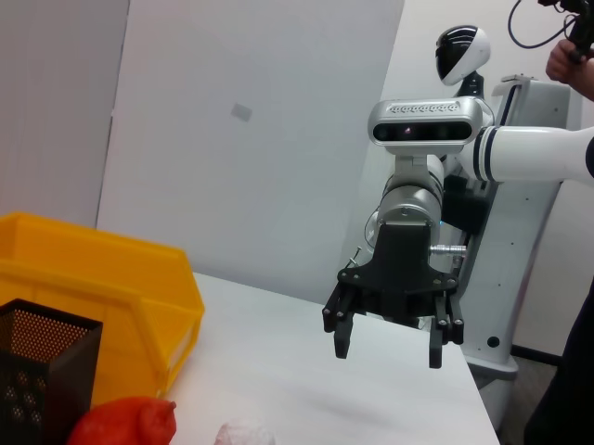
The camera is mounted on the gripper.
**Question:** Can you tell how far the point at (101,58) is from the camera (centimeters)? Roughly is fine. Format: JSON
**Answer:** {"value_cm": 80}

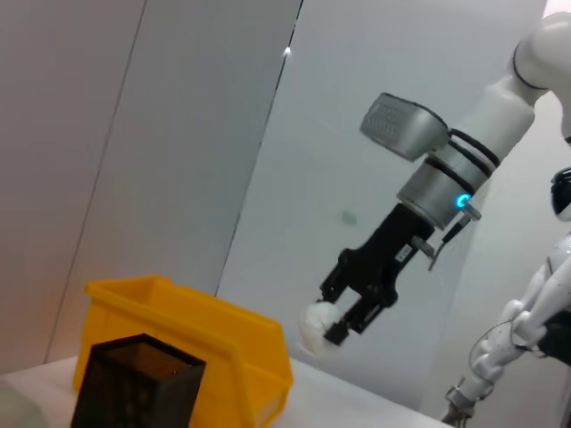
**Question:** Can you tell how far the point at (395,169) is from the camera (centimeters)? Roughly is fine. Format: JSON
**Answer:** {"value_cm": 93}

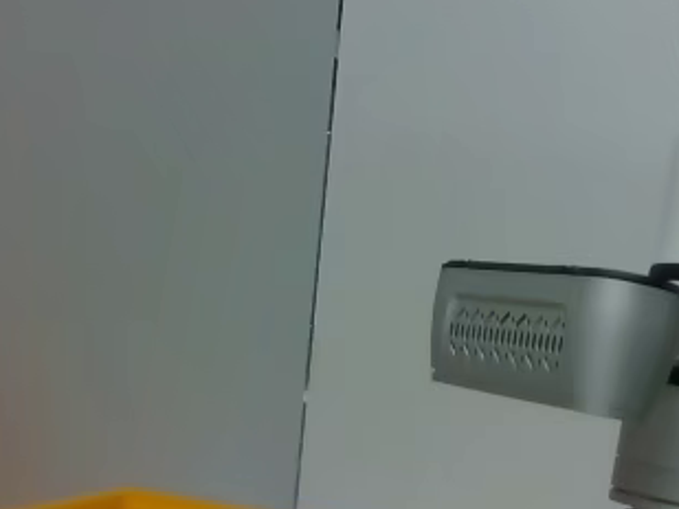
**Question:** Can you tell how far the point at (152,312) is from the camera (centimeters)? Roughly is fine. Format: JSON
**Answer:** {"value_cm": 84}

